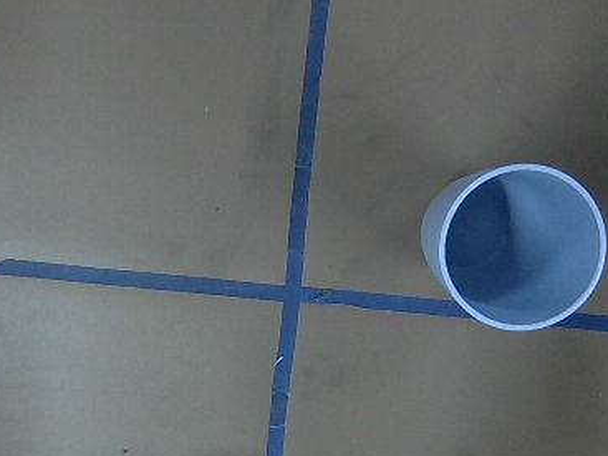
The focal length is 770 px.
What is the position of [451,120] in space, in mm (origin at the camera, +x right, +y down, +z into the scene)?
(86, -63, 460)

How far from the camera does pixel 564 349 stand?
47.5 cm

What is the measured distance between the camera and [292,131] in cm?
45.6

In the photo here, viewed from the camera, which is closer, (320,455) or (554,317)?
(554,317)

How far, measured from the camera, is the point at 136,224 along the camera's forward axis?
17.96 inches

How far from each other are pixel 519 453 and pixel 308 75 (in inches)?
10.46

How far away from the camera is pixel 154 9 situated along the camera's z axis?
1.464ft

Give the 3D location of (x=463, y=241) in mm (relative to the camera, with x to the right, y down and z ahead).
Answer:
(95, 8, 465)

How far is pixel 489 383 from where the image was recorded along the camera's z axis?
0.474 meters

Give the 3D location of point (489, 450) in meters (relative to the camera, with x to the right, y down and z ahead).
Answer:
(0.116, 0.139, 0.478)

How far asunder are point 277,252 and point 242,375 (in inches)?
3.10

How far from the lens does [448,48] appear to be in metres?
0.456

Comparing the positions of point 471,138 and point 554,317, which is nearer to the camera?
point 554,317

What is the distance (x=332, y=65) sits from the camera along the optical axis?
0.453 meters

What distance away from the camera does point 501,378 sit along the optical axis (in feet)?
1.557

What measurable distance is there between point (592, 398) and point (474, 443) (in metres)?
0.077

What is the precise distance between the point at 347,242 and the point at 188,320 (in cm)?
10.7

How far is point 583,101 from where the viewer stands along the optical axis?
0.462 metres

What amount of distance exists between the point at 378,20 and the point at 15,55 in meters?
0.210

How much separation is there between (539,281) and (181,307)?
0.674 ft
